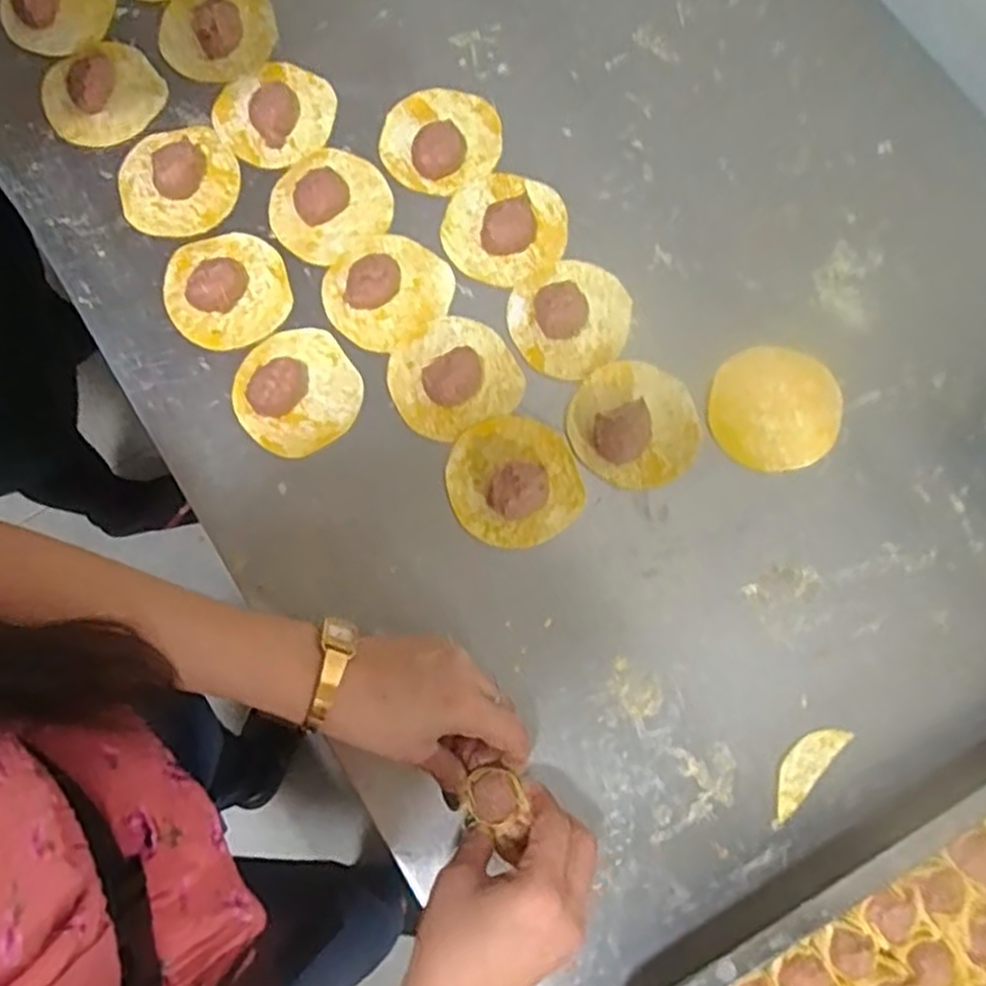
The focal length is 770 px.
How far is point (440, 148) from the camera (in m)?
0.529
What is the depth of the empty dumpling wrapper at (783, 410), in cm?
49.2
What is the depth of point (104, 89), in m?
0.539
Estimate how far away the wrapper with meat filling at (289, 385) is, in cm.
49.4
